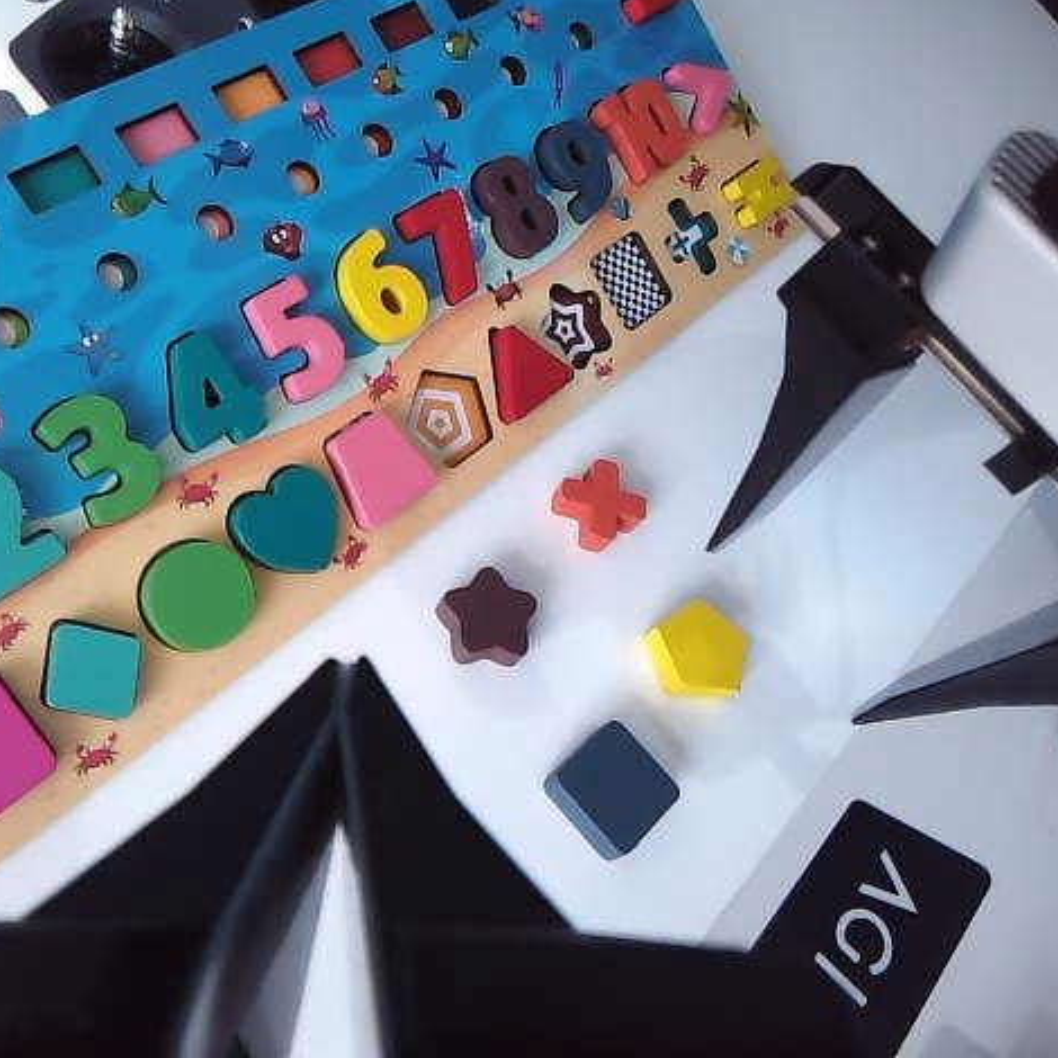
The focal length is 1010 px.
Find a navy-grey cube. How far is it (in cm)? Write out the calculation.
Location: (611, 786)
Endpoints: (577, 752), (648, 830)
Size in pixels = √((648 - 577)² + (830 - 752)²) = 105 px
Actual size ≈ 3.5 cm
Distance = focal length · actual size / size in pixels = 1010 · 3.5 / 105 = 33.7 cm
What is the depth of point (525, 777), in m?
0.347
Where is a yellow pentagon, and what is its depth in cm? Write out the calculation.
Location: (694, 647)
Endpoints: (683, 606), (718, 696)
Size in pixels = √((718 - 683)² + (696 - 606)²) = 97 px
Actual size ≈ 3.4 cm
Distance = focal length · actual size / size in pixels = 1010 · 3.4 / 97 = 35.4 cm
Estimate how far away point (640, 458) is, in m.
0.398
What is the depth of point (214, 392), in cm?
32.8
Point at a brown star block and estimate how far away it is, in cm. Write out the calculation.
Location: (485, 617)
Endpoints: (437, 613), (529, 618)
Size in pixels = √((529 - 437)² + (618 - 613)²) = 92 px
Actual size ≈ 3.2 cm
Distance = focal length · actual size / size in pixels = 1010 · 3.2 / 92 = 35.1 cm
